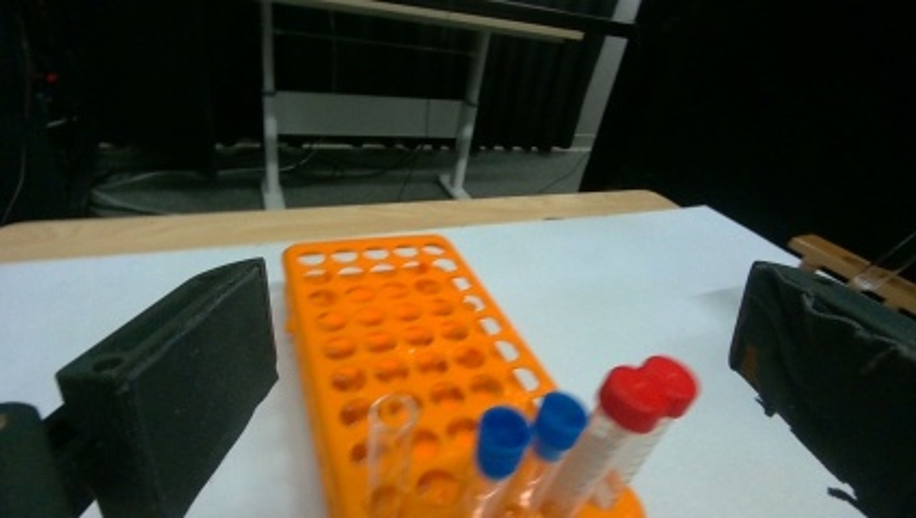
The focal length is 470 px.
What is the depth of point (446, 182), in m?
2.06
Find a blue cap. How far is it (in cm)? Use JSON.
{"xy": [504, 434], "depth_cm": 14.2}
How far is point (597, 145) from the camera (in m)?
1.62
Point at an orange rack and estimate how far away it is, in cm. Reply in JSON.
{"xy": [398, 326], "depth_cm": 27.6}
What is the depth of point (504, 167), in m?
2.41
